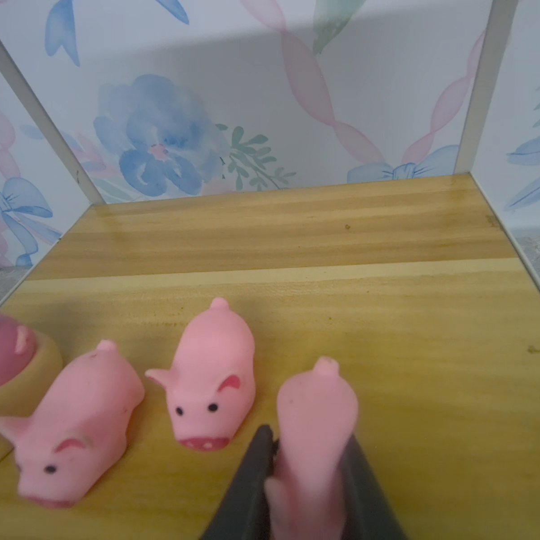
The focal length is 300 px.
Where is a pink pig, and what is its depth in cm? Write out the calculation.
Pixel: (67, 441)
Edges: (47, 392), (105, 470)
Span in pixels = √((105 − 47)² + (470 − 392)²) = 97 px
Actual span ≈ 3.3 cm
Depth = focal length × actual span / span in pixels = 300 × 3.3 / 97 = 10.2 cm
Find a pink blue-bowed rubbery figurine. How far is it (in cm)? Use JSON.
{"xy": [316, 400], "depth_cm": 8.6}
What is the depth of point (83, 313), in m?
0.166
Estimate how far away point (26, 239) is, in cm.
47.7
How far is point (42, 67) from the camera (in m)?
0.320
